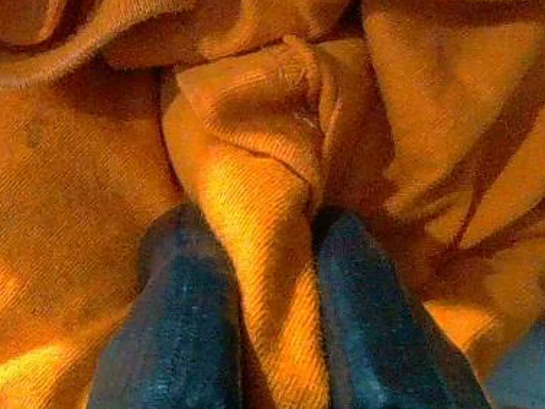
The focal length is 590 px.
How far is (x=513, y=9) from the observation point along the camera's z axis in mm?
86

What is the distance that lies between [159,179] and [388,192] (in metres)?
0.039

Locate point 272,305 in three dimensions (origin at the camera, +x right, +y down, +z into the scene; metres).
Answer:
(0.000, 0.012, 0.069)

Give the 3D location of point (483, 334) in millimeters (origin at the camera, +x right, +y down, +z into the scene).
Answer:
(34, 21, 98)

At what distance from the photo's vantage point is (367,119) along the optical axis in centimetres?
9.4

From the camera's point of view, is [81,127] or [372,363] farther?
[81,127]

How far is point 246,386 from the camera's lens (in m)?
0.066

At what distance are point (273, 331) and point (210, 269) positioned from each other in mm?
12

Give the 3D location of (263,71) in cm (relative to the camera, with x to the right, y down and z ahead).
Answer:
(-0.1, -1.8, 8.3)

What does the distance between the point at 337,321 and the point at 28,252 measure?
0.053 m

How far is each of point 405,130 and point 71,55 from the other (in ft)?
0.164

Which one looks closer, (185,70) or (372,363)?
(372,363)

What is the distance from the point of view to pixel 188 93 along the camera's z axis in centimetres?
8.3

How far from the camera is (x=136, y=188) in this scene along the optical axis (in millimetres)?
99

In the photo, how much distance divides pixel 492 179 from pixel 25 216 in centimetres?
7.8

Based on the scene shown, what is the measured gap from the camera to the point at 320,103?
86mm

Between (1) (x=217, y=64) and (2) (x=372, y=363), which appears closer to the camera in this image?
(2) (x=372, y=363)

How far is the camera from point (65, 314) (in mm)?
90

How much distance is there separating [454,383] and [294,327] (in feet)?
0.059

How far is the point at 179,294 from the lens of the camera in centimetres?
6.8

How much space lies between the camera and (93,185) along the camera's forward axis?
0.098 meters
